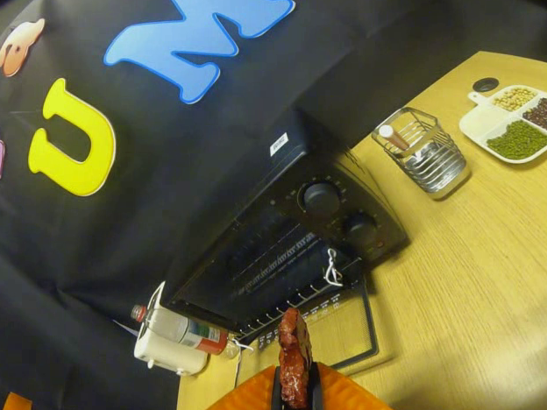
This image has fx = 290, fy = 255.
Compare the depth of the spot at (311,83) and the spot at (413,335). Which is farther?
the spot at (311,83)

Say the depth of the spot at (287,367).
0.097 m

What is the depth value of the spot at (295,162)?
0.261 m

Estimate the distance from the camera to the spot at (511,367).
0.124 m

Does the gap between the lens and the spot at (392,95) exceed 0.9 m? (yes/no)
no

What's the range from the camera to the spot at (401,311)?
0.262 m

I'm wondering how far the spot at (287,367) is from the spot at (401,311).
0.219 m

